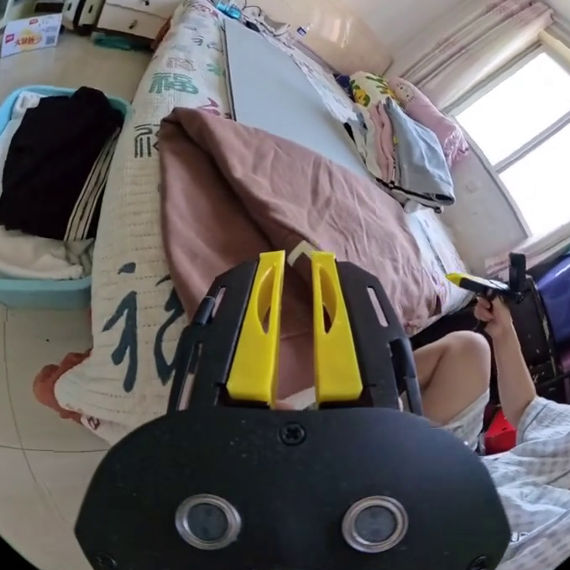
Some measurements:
which farther point (155, 363) vs point (473, 82): point (473, 82)
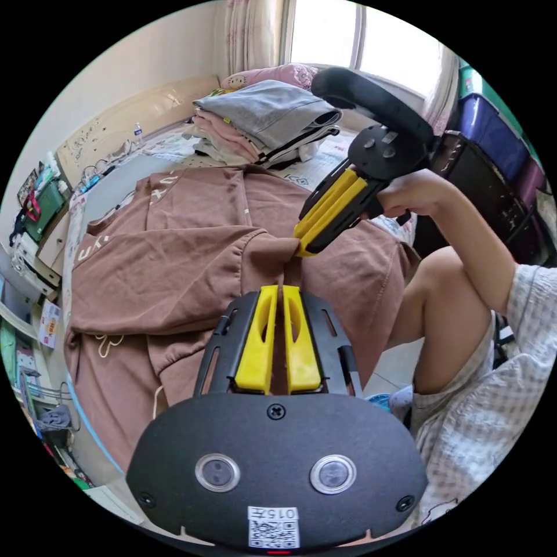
which farther point (300, 380) vs point (328, 156): point (328, 156)
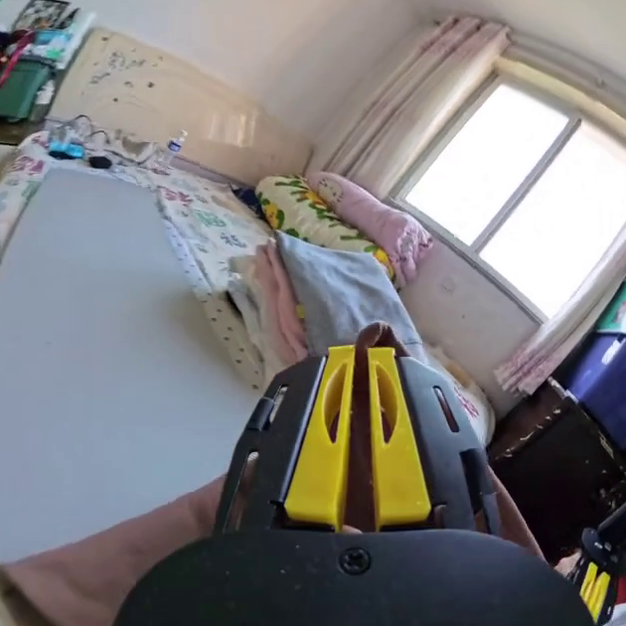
which farther point (600, 336) vs point (306, 547): point (600, 336)
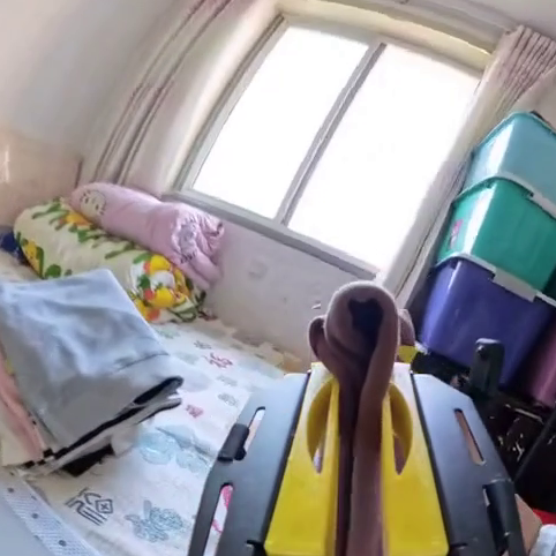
which farther point (277, 549) vs point (178, 333): point (178, 333)
